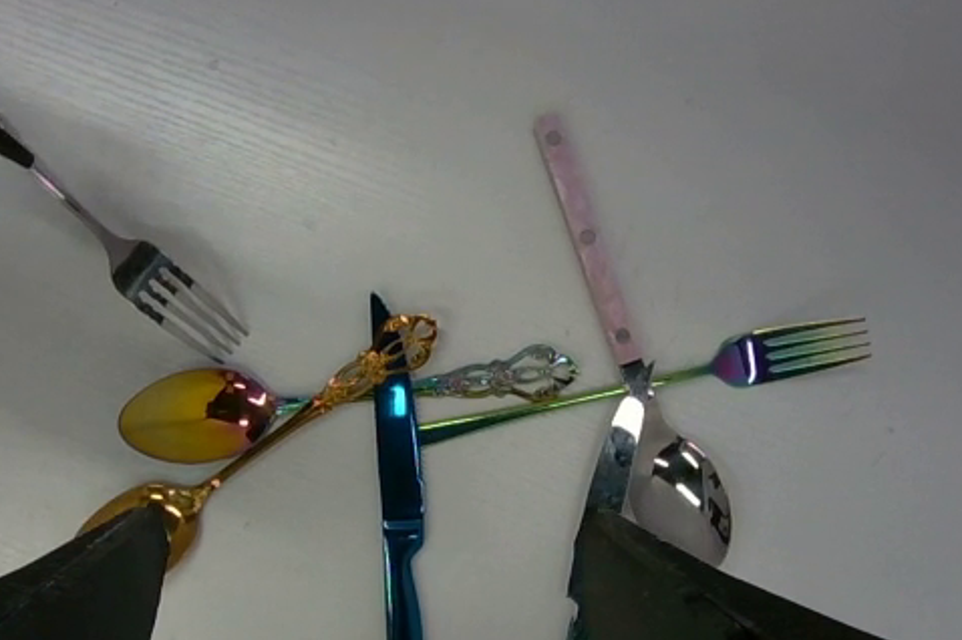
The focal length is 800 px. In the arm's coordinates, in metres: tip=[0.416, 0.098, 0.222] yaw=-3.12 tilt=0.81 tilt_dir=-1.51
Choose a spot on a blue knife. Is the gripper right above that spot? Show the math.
Blue knife: at (393, 399)
Going straight down, the gripper lands at: (393, 441)
Error right in the image ≈ -0.001 m
Error up in the image ≈ 0.019 m
Image right, in the arm's axes = (cos(yaw), sin(yaw)) = (cos(-3.12), sin(-3.12)) = (-1.000, -0.022)
Image up, in the arm's axes = (-sin(yaw), cos(yaw)) = (0.022, -1.000)
Move = error right * image right + error up * image up = -0.001 * (-1.000, -0.022) + 0.019 * (0.022, -1.000) = (0.001, -0.019) m
Target = tip + move = (0.416, 0.098) + (0.001, -0.019) = (0.417, 0.079) m
Length of the move = sqrt(0.001^2 + (-0.019)^2) = 0.019 m
Lined up (within 0.02 m)? 0.019 < 0.02, so yes
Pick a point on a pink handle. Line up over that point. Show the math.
Pink handle: at (554, 141)
Going straight down, the gripper lands at: (393, 441)
Error right in the image ≈ 0.072 m
Error up in the image ≈ 0.132 m
Image right, in the arm's axes = (cos(yaw), sin(yaw)) = (cos(-3.12), sin(-3.12)) = (-1.000, -0.022)
Image up, in the arm's axes = (-sin(yaw), cos(yaw)) = (0.022, -1.000)
Move = error right * image right + error up * image up = 0.072 * (-1.000, -0.022) + 0.132 * (0.022, -1.000) = (-0.069, -0.134) m
Target = tip + move = (0.416, 0.098) + (-0.069, -0.134) = (0.347, -0.036) m
Length of the move = sqrt((-0.069)^2 + (-0.134)^2) = 0.151 m
Lined up to begin with (within 0.02 m)? 0.151 >= 0.02, so no
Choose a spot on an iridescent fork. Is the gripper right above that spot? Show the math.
Iridescent fork: at (781, 353)
Going straight down, the gripper lands at: (393, 441)
Error right in the image ≈ 0.173 m
Error up in the image ≈ 0.037 m
Image right, in the arm's axes = (cos(yaw), sin(yaw)) = (cos(-3.12), sin(-3.12)) = (-1.000, -0.022)
Image up, in the arm's axes = (-sin(yaw), cos(yaw)) = (0.022, -1.000)
Move = error right * image right + error up * image up = 0.173 * (-1.000, -0.022) + 0.037 * (0.022, -1.000) = (-0.172, -0.041) m
Target = tip + move = (0.416, 0.098) + (-0.172, -0.041) = (0.244, 0.057) m
Length of the move = sqrt((-0.172)^2 + (-0.041)^2) = 0.177 m
Lined up (within 0.02 m)? 0.177 >= 0.02, so no
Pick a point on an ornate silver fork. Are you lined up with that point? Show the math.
Ornate silver fork: at (151, 278)
Going straight down, the gripper lands at: (393, 441)
Error right in the image ≈ -0.107 m
Error up in the image ≈ 0.074 m
Image right, in the arm's axes = (cos(yaw), sin(yaw)) = (cos(-3.12), sin(-3.12)) = (-1.000, -0.022)
Image up, in the arm's axes = (-sin(yaw), cos(yaw)) = (0.022, -1.000)
Move = error right * image right + error up * image up = -0.107 * (-1.000, -0.022) + 0.074 * (0.022, -1.000) = (0.109, -0.072) m
Target = tip + move = (0.416, 0.098) + (0.109, -0.072) = (0.525, 0.026) m
Length of the move = sqrt(0.109^2 + (-0.072)^2) = 0.131 m
Lined up (within 0.02 m)? 0.131 >= 0.02, so no
